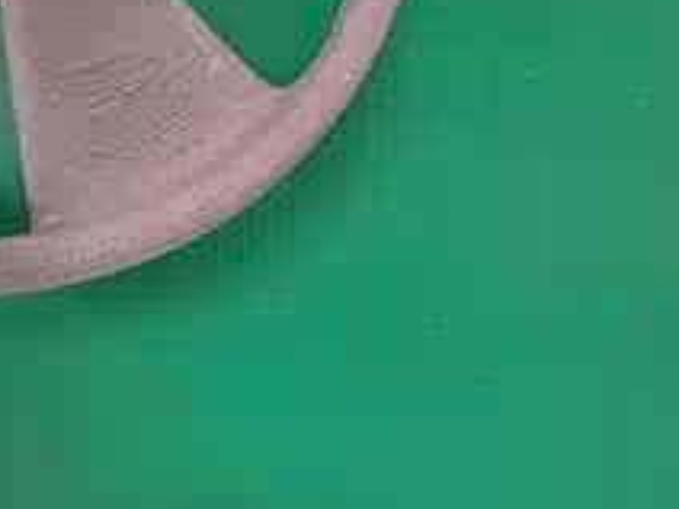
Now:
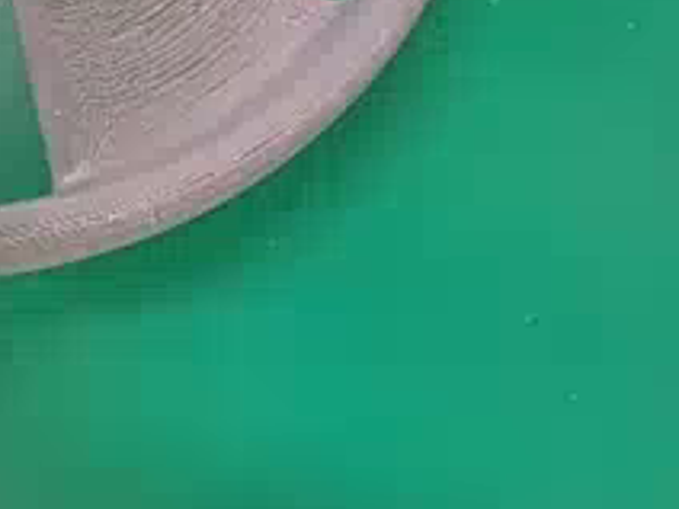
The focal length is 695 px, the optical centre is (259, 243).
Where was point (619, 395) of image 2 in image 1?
[527, 389]
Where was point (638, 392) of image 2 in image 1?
[544, 386]
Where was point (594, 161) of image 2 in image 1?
[500, 186]
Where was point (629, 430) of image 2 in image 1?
[536, 420]
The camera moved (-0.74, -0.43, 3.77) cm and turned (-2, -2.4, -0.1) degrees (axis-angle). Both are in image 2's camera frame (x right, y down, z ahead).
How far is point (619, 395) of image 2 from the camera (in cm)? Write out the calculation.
Same point in image 1: (527, 389)
Lens distortion: small
Without the rotation = (527, 389) rotated by (2, 2.4, 0.1) degrees = (559, 367)
Shift in x = 559 - 619 = -60 px
Pixels from centre = 559 - 259 = 300 px
Depth = (focal length * move right - pixels from centre * move ahead) / shift = (695 * (-0.74) - 300 * 3.77) / (-60) = (-514.3 - 1131) / (-60) = -1645.3 / (-60) = 27.4 cm
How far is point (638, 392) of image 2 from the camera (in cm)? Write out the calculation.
Same point in image 1: (544, 386)
Lens distortion: small
Without the rotation = (544, 386) rotated by (2, 2.4, 0.1) degrees = (576, 364)
Shift in x = 576 - 638 = -62 px
Pixels from centre = 576 - 259 = 317 px
Depth = (focal length * move right - pixels from centre * move ahead) / shift = (695 * (-0.74) - 317 * 3.77) / (-62) = (-514.3 - 1195.09) / (-62) = -1709.39 / (-62) = 27.6 cm
